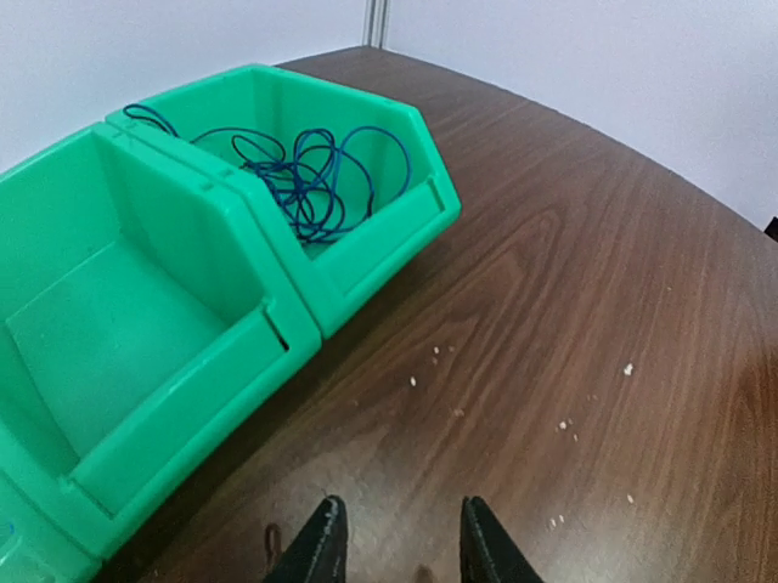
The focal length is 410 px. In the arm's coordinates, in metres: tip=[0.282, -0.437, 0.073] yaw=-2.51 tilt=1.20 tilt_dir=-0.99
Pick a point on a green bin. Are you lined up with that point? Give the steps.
Green bin: pixel (276, 102)
Spot straight below the gripper: (383, 550)
Gap right in the image ≈ -0.089 m
Gap up in the image ≈ 0.245 m
Image right, in the arm's axes = (cos(yaw), sin(yaw)) = (cos(-2.51), sin(-2.51)) = (-0.807, -0.590)
Image up, in the arm's axes = (-sin(yaw), cos(yaw)) = (0.590, -0.807)
Move = gap right × image right + gap up × image up = -0.089 × (-0.807, -0.590) + 0.245 × (0.590, -0.807) = (0.216, -0.145) m
Goal = tip + move = (0.282, -0.437) + (0.216, -0.145) = (0.498, -0.582) m
Distance to move = √(0.216² + (-0.145)²) = 0.260 m
Lined up (within 0.02 m)? 0.260 ≥ 0.02, so no
